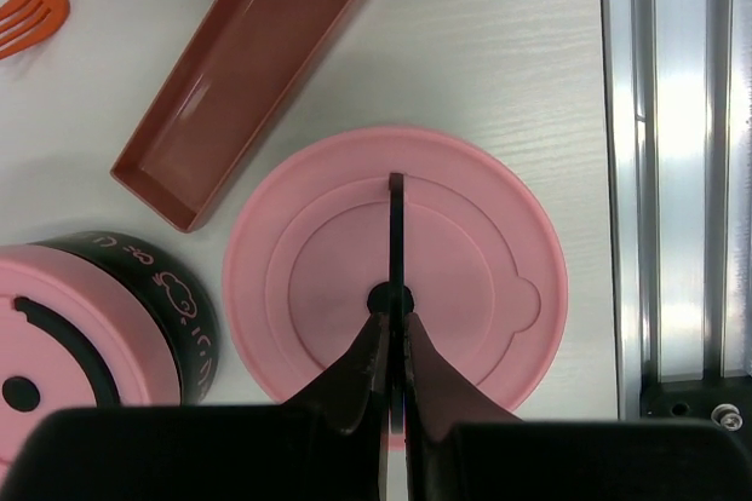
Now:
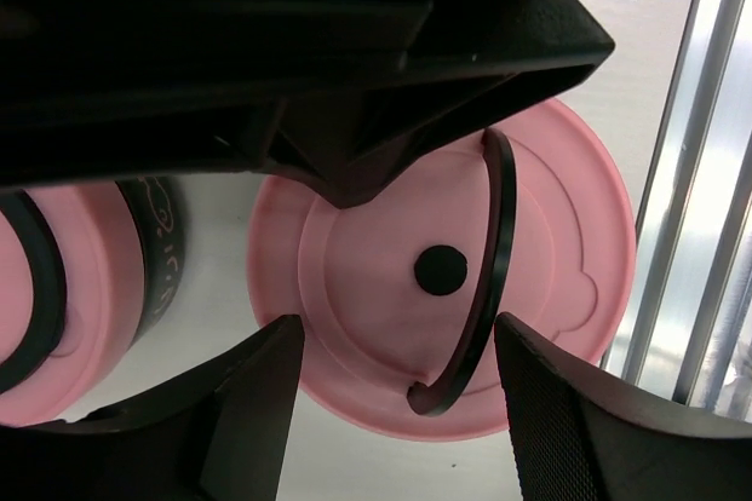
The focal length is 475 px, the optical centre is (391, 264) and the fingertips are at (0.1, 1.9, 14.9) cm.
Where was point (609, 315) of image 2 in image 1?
[554, 307]
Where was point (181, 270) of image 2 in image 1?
[215, 346]
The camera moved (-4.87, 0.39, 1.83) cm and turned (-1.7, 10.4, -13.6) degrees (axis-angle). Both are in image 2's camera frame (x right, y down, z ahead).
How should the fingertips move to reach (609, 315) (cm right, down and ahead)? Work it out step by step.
Match in image 1: (554, 307)
Lens distortion: small
Without the rotation = (554, 307) rotated by (1.7, -10.4, 13.6) degrees = (451, 317)
Parallax in x = 451 - 609 = -158 px
Pixels from centre = 451 - 391 = 60 px
Depth = (focal length × move right - pixels from centre × move ahead) / parallax = (475 × (-4.87) - 60 × 1.83) / (-158) = (-2313.25 - 109.8) / (-158) = -2423.05 / (-158) = 15.3 cm
Right of the camera = (x - centre x) × depth / focal length = (609 - 391) × 15.3 / 475 = 7.0 cm
Down from the camera = (y - centre y) × depth / focal length = (315 - 264) × 15.3 / 475 = 1.6 cm
Offset = (right, down, depth) - fingertips = (7.0, 1.6, 15.3) - (0.1, 1.9, 14.9) = (6.9, -0.3, 0.4) cm
Between the fingers? no
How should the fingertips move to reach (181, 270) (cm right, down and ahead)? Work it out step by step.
Match in image 1: (215, 346)
Lens distortion: small
Without the rotation = (215, 346) rotated by (1.7, -10.4, 13.6) degrees = (96, 280)
Parallax in x = 96 - 181 = -85 px
Pixels from centre = 96 - 391 = -295 px
Depth = (focal length × move right - pixels from centre × move ahead) / parallax = (475 × (-4.87) - (-295) × 1.83) / (-85) = (-2313.25 - (-539.85)) / (-85) = -1773.4 / (-85) = 20.9 cm
Right of the camera = (x - centre x) × depth / focal length = (181 - 391) × 20.9 / 475 = -9.2 cm
Down from the camera = (y - centre y) × depth / focal length = (270 - 264) × 20.9 / 475 = 0.3 cm
Offset = (right, down, depth) - fingertips = (-9.2, 0.3, 20.9) - (0.1, 1.9, 14.9) = (-9.3, -1.6, 6.0) cm
Between the fingers? no
